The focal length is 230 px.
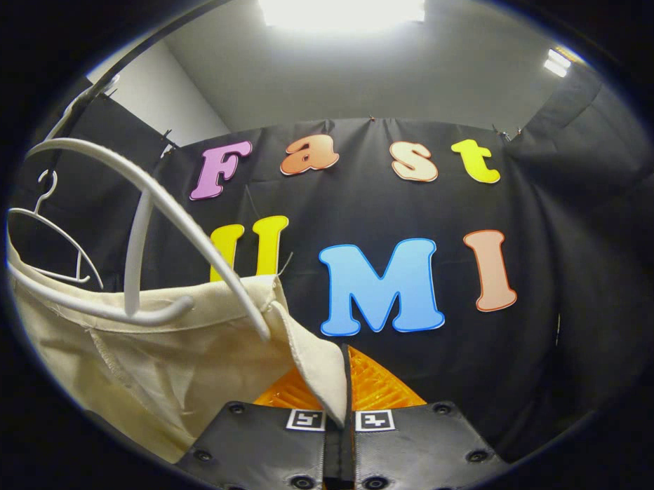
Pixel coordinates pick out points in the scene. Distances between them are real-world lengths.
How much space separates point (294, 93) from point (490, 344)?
8.635 ft

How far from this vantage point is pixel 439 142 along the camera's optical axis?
2.576 ft

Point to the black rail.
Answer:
(86, 99)

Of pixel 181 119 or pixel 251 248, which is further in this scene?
pixel 181 119

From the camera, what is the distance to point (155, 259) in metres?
0.72

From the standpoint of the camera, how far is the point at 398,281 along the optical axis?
58.5 centimetres

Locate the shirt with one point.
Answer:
(170,344)

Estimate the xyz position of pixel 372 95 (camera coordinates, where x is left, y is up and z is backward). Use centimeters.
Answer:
(-43.3, 175.9, -180.6)

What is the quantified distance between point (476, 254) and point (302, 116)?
240.6 centimetres

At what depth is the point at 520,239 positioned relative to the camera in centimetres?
58.3

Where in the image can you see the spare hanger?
(55, 228)

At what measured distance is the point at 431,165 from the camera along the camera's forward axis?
2.414 ft

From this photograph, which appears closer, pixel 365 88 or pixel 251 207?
pixel 251 207

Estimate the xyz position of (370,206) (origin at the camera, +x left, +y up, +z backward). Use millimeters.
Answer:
(-135, 139, -689)

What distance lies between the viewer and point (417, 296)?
0.56 metres

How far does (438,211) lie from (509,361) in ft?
2.06

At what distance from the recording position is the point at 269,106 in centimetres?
195.4

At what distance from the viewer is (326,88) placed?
1.75m

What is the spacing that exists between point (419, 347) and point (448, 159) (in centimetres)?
77.8

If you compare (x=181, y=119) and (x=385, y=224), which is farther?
(x=181, y=119)

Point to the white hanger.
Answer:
[163,197]
